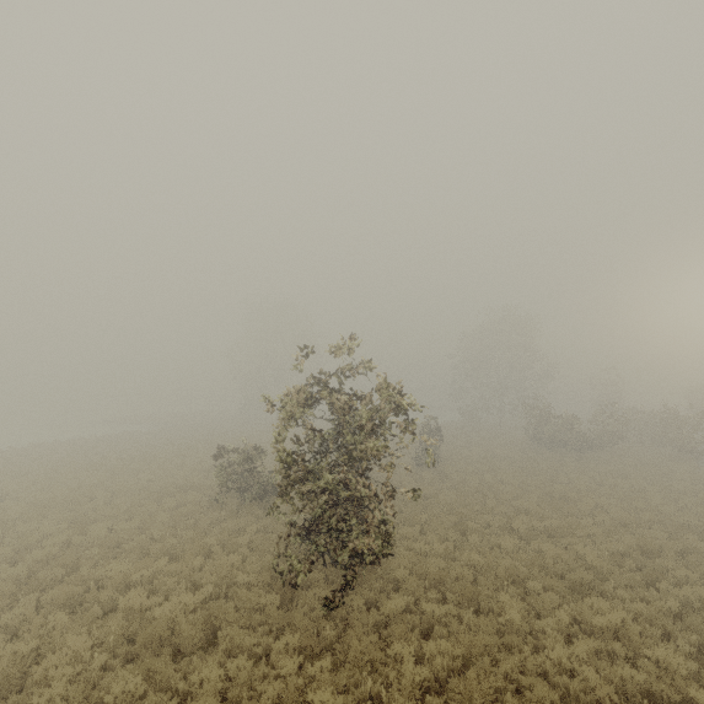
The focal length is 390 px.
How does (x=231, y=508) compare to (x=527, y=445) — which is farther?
(x=527, y=445)

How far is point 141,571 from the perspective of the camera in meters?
11.3

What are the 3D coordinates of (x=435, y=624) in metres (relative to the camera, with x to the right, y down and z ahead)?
(2.03, 6.63, 9.56)

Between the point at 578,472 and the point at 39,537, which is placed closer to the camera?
the point at 39,537

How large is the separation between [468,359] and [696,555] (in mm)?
34548

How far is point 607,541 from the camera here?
1462 centimetres

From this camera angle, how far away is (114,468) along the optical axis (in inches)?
982

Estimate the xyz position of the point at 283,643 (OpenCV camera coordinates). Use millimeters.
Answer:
(-1464, 6225, 8439)

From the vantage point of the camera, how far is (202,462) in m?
27.3

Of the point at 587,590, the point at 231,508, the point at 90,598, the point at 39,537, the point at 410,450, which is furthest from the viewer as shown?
the point at 410,450

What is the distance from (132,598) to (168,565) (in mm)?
2002

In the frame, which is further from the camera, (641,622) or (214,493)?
(214,493)

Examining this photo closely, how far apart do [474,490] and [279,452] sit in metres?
15.0

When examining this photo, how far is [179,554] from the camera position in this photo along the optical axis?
13299 mm

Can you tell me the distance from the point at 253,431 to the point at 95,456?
15.2 metres

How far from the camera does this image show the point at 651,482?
2264cm

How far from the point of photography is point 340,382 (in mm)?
11245

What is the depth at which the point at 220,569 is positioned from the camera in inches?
464

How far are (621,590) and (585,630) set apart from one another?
2360 mm

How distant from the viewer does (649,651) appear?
8.03m

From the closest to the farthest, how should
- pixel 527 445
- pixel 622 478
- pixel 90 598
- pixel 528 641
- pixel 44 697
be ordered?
pixel 44 697 → pixel 528 641 → pixel 90 598 → pixel 622 478 → pixel 527 445

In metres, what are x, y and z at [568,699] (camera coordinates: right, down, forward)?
(4.09, 6.60, 7.46)
